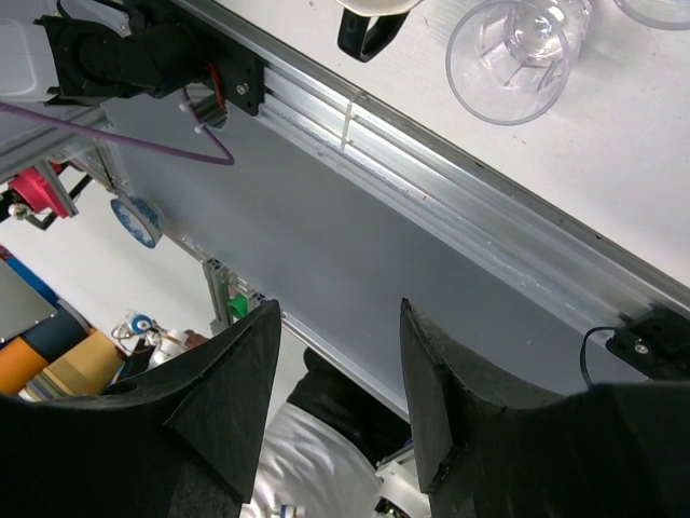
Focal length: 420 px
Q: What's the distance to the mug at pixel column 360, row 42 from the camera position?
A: 22 cm.
